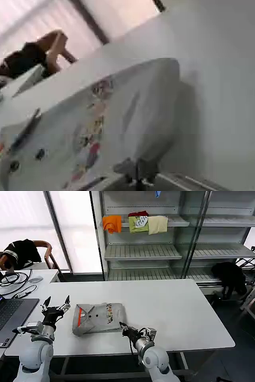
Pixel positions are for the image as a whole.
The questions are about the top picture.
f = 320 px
**Can you tell how far the spot at (146, 15) is from the camera?**
1860 mm

**Depth of the spot at (240, 32) from the viewer?**
345 mm

**Let me know whether the spot at (248, 153) is farther from the camera than 80 mm. Answer yes or no.**
yes

**1000 mm: is the spot at (109, 50) farther than that from the camera? Answer yes or no.**
no

